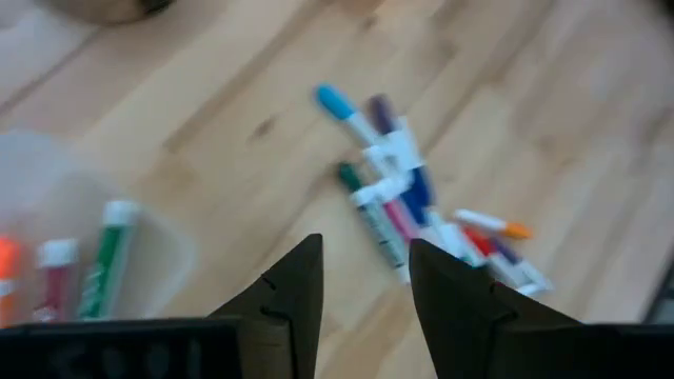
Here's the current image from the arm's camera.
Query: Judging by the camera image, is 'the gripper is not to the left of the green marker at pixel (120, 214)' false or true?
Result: true
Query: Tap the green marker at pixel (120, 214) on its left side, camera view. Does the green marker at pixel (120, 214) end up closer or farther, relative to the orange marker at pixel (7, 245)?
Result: farther
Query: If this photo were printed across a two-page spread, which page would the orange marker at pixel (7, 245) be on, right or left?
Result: left
